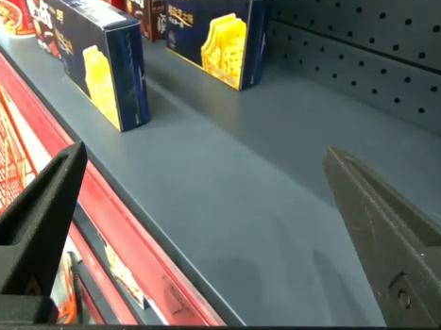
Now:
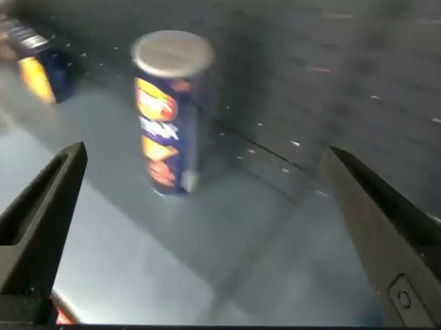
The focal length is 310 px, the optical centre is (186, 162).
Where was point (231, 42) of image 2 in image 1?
out of view
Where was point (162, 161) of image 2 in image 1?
out of view
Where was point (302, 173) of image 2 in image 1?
out of view
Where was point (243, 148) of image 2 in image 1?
out of view
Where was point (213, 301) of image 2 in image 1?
out of view
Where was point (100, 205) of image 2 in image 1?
hidden
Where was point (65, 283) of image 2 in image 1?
out of view
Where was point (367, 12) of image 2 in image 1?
out of view
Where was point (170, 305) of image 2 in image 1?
out of view
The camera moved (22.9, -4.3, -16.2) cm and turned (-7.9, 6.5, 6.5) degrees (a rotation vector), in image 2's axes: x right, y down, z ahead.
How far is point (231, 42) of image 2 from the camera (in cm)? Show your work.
Match in image 1: out of view, so can't triangulate
Depth ≈ 30.2 cm
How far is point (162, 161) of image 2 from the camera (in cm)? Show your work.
Match in image 1: out of view, so can't triangulate
Depth ≈ 35.6 cm
